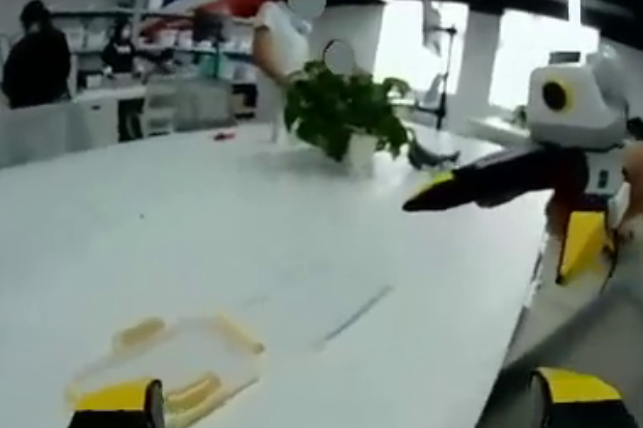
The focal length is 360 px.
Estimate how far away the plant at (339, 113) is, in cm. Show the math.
Real span ≈ 31.5 cm
Opposite edges: (286, 101), (405, 128)
Apparent span = sqrt((405 - 286)^2 + (128 - 101)^2) = 122 px
Distance from the camera = focal length * real span / apparent span = 360 * 31.5 / 122 = 93.0 cm
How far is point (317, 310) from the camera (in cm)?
41.7
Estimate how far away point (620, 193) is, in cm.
18.3
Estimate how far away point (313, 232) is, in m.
0.610
